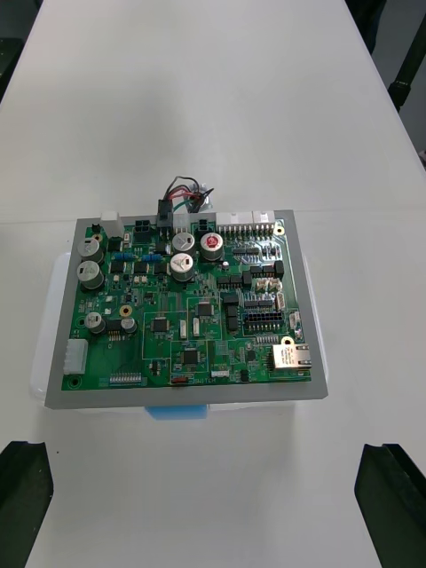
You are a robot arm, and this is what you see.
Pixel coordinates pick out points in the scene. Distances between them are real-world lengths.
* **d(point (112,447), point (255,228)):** 26.0 centimeters
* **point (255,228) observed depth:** 29.5 centimeters
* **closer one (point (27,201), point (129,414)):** Point (129,414)
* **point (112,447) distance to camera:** 35.3 centimeters
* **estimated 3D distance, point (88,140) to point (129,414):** 45.2 centimeters
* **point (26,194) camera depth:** 52.5 centimeters
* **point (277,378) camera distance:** 23.7 centimeters
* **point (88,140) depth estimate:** 58.3 centimeters
